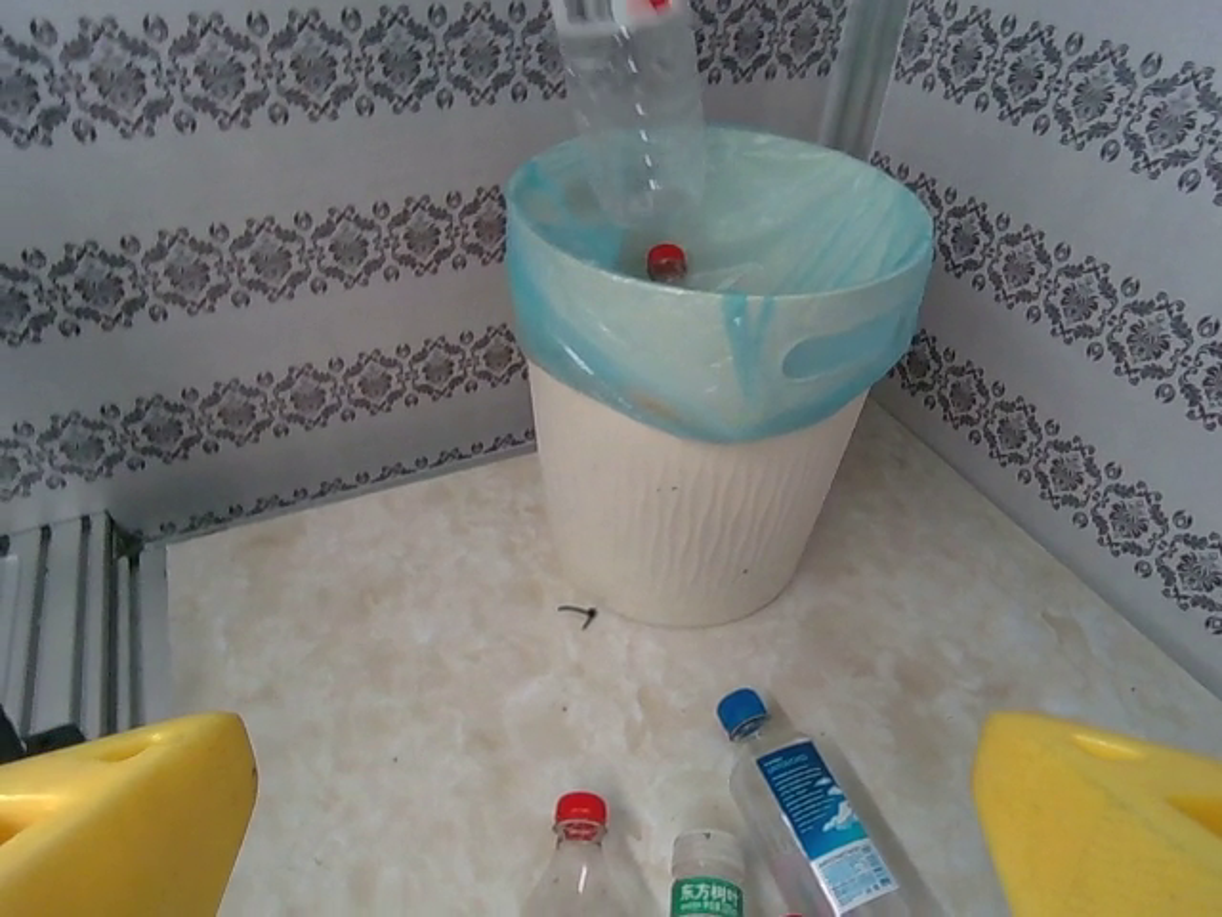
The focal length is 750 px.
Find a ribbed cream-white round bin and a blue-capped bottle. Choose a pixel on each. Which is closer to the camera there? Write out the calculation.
Ribbed cream-white round bin: at (684, 533), depth ≈ 51.2 cm
Blue-capped bottle: at (829, 870), depth ≈ 40.2 cm
Depths: 40.2 < 51.2
Closer to the camera: blue-capped bottle
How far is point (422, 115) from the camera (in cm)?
56.4
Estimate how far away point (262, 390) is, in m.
0.648
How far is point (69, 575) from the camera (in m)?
0.597
